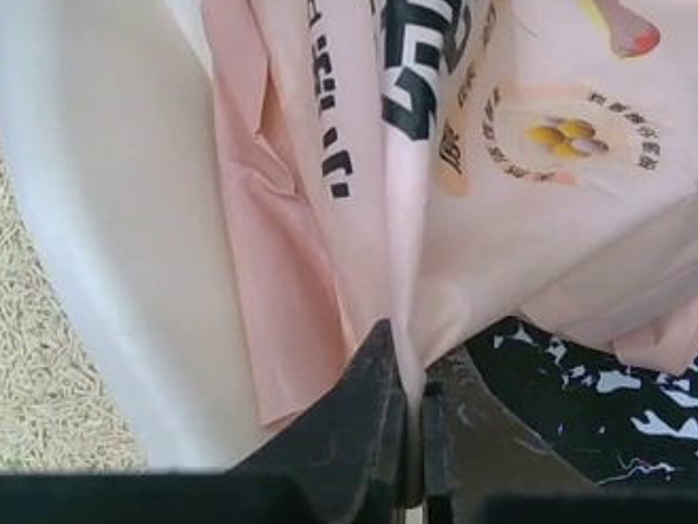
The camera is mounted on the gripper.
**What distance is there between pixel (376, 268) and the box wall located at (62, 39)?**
Somewhere around 100 mm.

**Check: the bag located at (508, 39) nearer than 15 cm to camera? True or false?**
false

